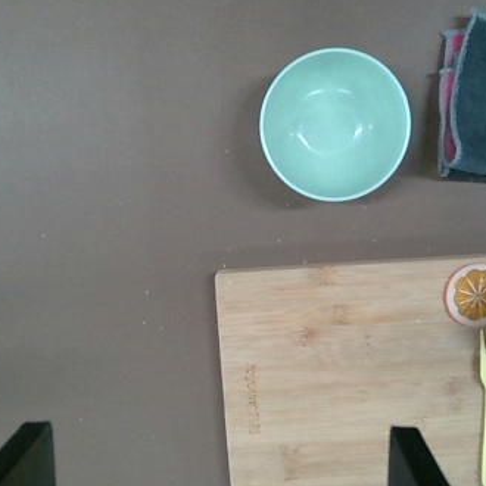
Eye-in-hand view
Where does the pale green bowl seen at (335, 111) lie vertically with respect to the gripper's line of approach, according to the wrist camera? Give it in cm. Target offset 12 cm up.
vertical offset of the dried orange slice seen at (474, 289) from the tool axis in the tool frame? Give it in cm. It's 3 cm down.
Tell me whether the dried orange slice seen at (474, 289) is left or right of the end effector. Easy: right.
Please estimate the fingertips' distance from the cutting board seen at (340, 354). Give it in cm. It's 37 cm.
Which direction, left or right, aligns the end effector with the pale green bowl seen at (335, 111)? I'd say right.
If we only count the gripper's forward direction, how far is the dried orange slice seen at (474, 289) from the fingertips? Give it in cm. 34 cm from the fingertips.
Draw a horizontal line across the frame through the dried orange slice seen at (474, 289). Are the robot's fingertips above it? No.
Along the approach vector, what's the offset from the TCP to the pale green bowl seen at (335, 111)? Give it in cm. Looks like 34 cm.
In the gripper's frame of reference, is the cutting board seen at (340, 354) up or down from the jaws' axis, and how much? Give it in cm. Go 9 cm down.
